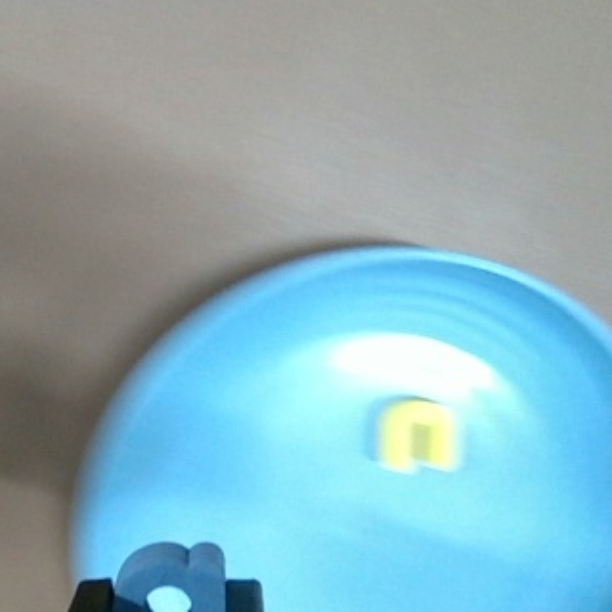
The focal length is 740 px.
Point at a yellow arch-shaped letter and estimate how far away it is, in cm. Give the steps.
Position in the image: (415, 425)
Opposite edges: (378, 436), (457, 433)
Apparent size = sqrt((457 - 378)**2 + (436 - 433)**2) = 79 px
Real size ~ 2.6 cm
Distance = focal length * real size / apparent size = 740 * 2.6 / 79 = 24.4 cm
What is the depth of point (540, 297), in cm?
22.8
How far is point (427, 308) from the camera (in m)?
0.239
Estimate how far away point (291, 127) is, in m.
0.236
